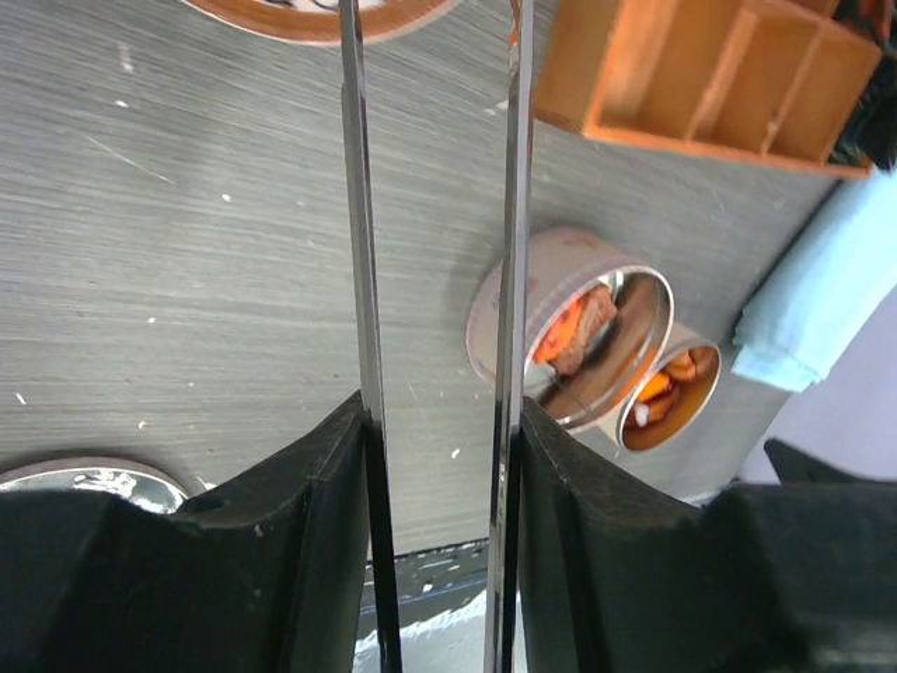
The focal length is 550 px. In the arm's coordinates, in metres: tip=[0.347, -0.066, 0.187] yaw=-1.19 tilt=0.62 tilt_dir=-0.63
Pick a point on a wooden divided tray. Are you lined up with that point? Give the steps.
Wooden divided tray: pixel (739, 80)
Where the gripper would land, going straight down: (266, 210)
Offset right in the picture ≈ 0.333 m
Offset up in the picture ≈ 0.046 m
Picture right, in the arm's axes = (cos(yaw), sin(yaw)) = (cos(-1.19), sin(-1.19)) = (0.372, -0.928)
Picture up, in the arm's axes = (-sin(yaw), cos(yaw)) = (0.928, 0.372)
Move = offset right * picture right + offset up * picture up = 0.333 * (0.372, -0.928) + 0.046 * (0.928, 0.372) = (0.167, -0.292) m
New position = tip + move = (0.347, -0.066) + (0.167, -0.292) = (0.514, -0.358) m
Distance to move = sqrt(0.167^2 + (-0.292)^2) = 0.336 m
Lined up (within 0.02 m)? 0.336 >= 0.02, so no
